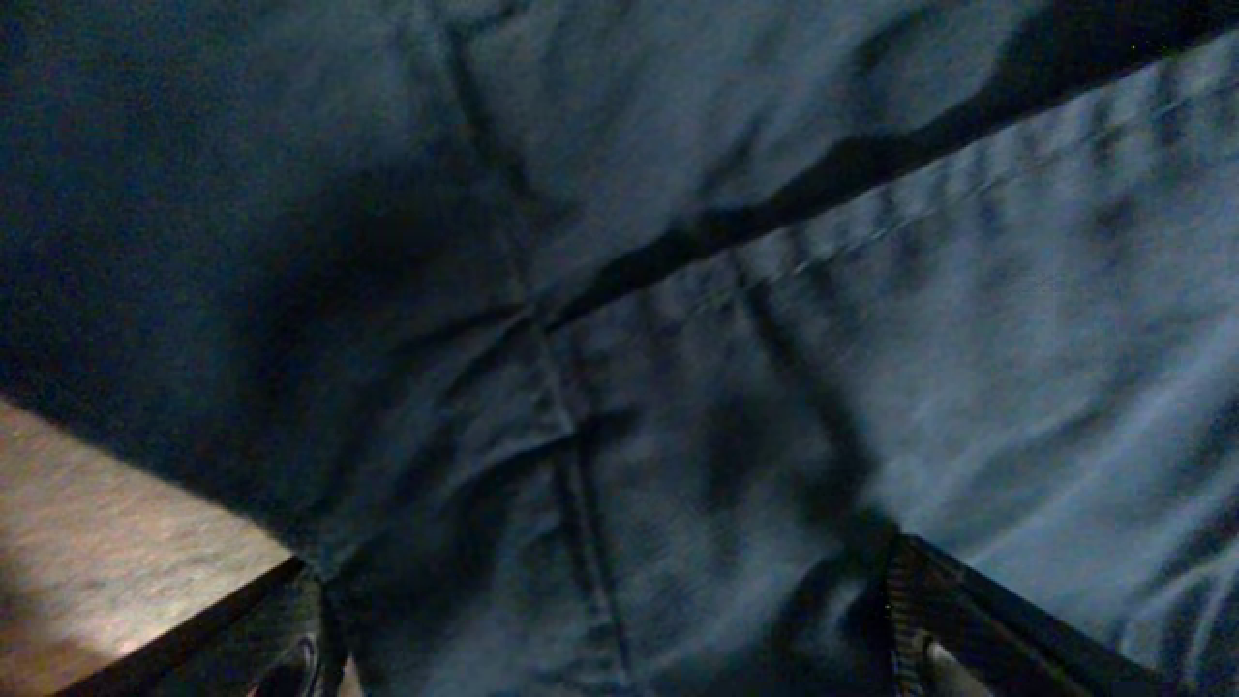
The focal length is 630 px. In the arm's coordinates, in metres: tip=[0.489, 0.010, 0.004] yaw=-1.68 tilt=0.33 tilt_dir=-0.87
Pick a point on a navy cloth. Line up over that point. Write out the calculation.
Navy cloth: pixel (604, 301)
Where the gripper would land: (615, 572)
Offset right in the picture ≈ -0.001 m
Offset up in the picture ≈ 0.041 m
Picture right, in the arm's axes = (cos(yaw), sin(yaw)) = (cos(-1.68), sin(-1.68)) = (-0.109, -0.994)
Picture up, in the arm's axes = (-sin(yaw), cos(yaw)) = (0.994, -0.109)
Move = offset right * picture right + offset up * picture up = -0.001 * (-0.109, -0.994) + 0.041 * (0.994, -0.109) = (0.041, -0.003) m
New position = tip + move = (0.489, 0.010) + (0.041, -0.003) = (0.530, 0.007) m
Length of the move = sqrt(0.041^2 + (-0.003)^2) = 0.041 m
Lined up already (within 0.02 m)? 0.041 >= 0.02, so no
